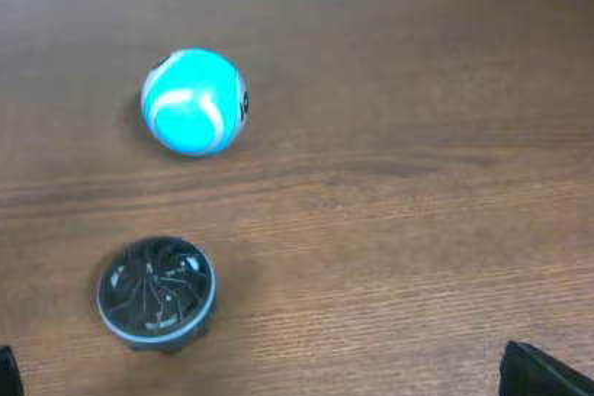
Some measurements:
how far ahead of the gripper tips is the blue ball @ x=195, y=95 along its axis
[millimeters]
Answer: 174 millimeters
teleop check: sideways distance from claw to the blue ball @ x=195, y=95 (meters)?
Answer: Left: 0.028 meters
